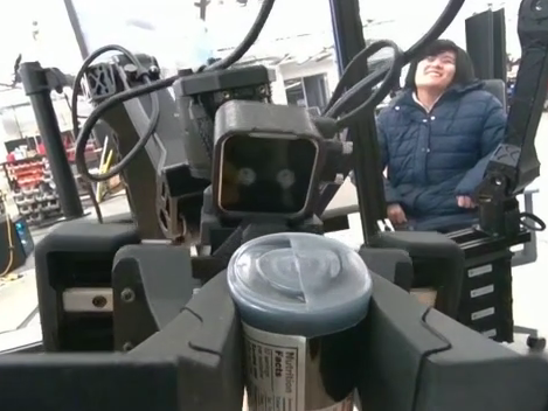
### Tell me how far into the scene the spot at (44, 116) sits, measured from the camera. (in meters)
approximately 0.897 m

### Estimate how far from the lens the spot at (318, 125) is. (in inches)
approximately 6.8 in

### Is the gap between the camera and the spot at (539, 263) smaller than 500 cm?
yes

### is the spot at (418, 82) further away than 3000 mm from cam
no

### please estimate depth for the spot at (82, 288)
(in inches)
approximately 6.0 in

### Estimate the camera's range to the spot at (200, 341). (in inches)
approximately 2.4 in

